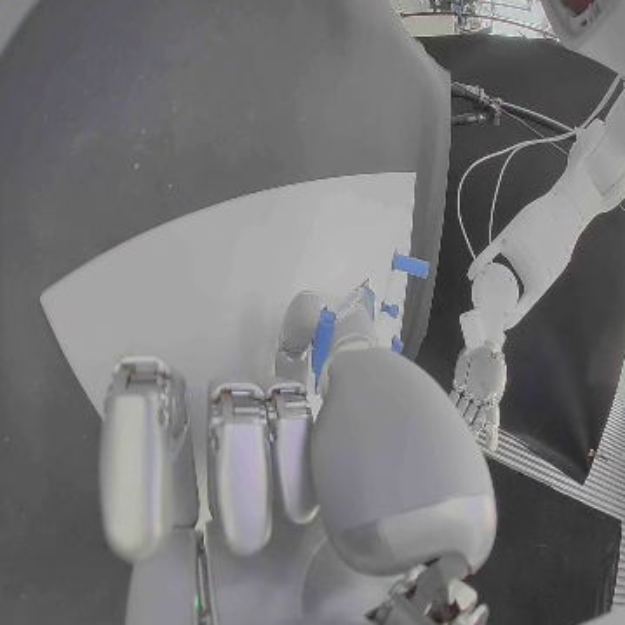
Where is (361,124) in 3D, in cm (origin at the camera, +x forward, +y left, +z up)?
(19.2, -4.3, 14.1)

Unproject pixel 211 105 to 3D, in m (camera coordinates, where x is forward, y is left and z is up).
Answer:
(0.091, 0.047, 0.079)

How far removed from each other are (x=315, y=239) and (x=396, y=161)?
0.180 meters

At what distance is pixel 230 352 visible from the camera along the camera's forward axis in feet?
0.409

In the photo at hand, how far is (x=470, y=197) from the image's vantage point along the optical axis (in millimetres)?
648

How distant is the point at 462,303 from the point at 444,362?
9.31 inches

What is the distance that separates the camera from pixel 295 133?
0.136 m

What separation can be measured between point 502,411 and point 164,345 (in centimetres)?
119.5

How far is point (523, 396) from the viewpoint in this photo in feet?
2.324

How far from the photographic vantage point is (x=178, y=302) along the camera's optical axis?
0.322ft

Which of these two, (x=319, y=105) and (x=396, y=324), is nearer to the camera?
(x=319, y=105)

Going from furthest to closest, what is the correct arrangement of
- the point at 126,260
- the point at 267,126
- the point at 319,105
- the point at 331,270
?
1. the point at 331,270
2. the point at 319,105
3. the point at 267,126
4. the point at 126,260

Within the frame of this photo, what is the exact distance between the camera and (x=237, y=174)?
0.111 meters

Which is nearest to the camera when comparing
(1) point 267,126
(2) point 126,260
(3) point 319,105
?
(2) point 126,260

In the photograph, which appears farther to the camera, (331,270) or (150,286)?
(331,270)

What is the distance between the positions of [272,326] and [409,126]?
0.313 metres

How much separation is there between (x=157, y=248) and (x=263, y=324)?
0.236 ft

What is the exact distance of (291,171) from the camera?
14.0 cm

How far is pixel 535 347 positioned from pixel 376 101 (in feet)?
3.084

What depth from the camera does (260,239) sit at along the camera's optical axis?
0.430 feet

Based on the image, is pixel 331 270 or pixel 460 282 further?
pixel 460 282

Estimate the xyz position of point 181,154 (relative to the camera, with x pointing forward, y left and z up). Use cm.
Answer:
(8.6, 5.6, 5.6)

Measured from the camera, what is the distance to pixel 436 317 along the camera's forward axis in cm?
85.5
